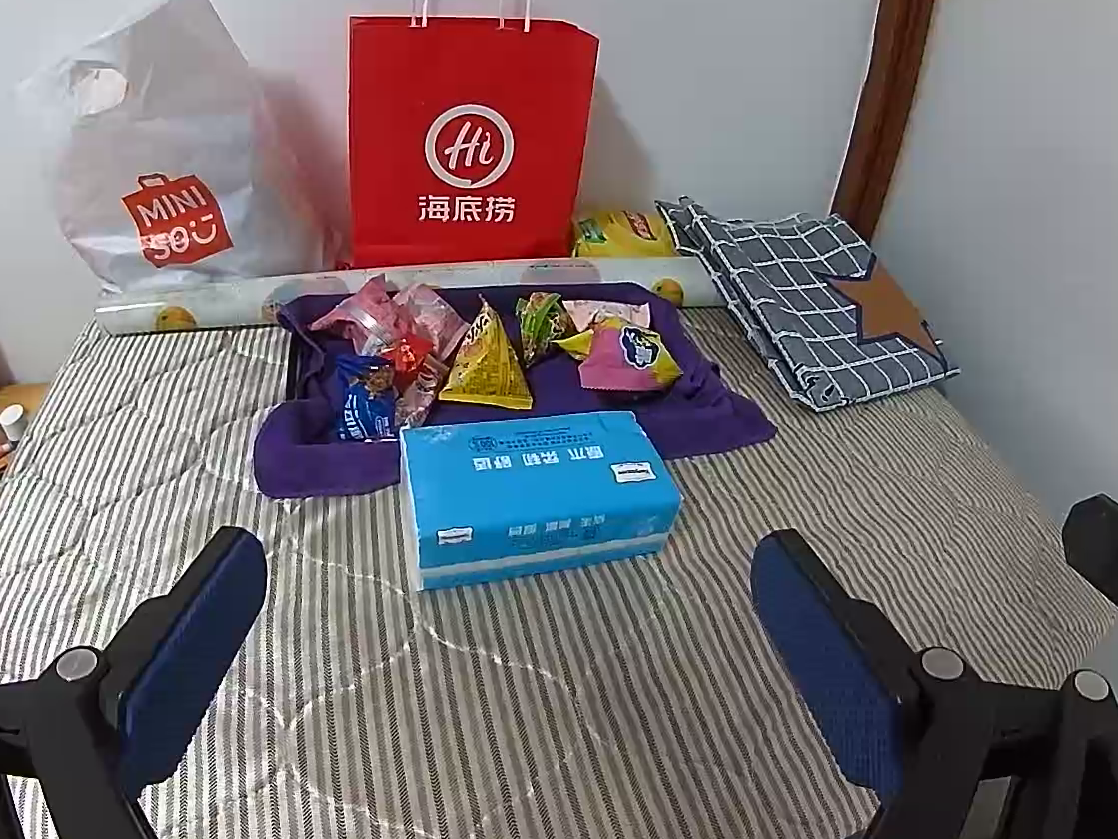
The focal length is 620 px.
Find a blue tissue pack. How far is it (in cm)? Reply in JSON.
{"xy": [536, 493], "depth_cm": 33.4}
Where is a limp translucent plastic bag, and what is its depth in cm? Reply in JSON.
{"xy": [161, 158], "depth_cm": 44.9}
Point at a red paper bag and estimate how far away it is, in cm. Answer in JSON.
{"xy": [471, 138], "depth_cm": 55.5}
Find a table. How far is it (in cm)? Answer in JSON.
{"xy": [521, 718], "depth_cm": 27.8}
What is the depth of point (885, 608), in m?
0.335
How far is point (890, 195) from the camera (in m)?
0.732
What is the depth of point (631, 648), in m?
0.315
